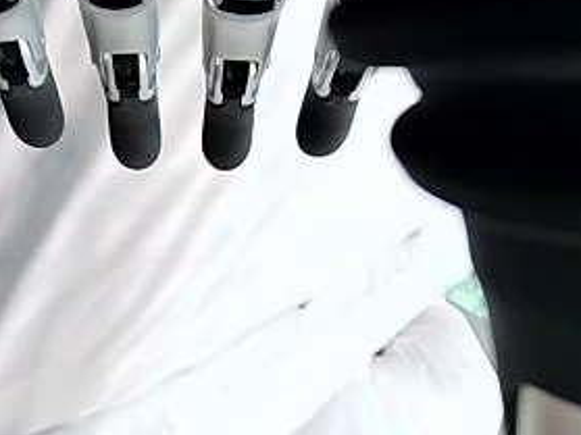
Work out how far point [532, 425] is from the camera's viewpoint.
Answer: 81 mm.
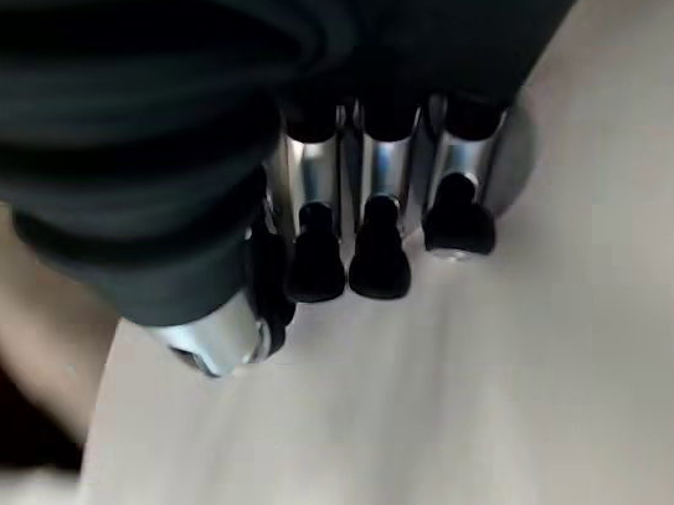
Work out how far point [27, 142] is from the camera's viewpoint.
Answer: 49 mm.
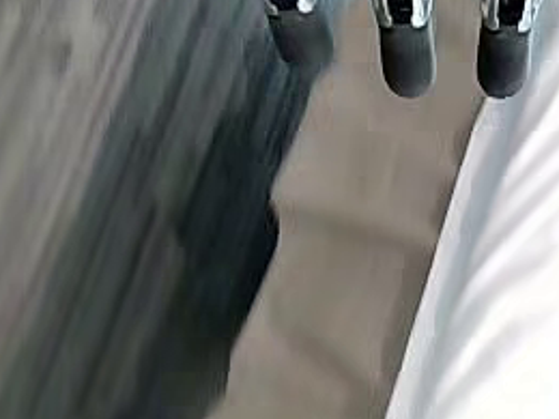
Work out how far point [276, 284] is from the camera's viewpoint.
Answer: 694 mm.
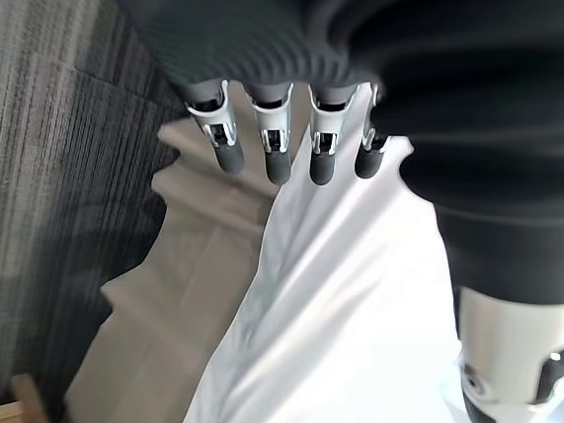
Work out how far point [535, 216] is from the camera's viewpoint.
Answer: 52 mm.
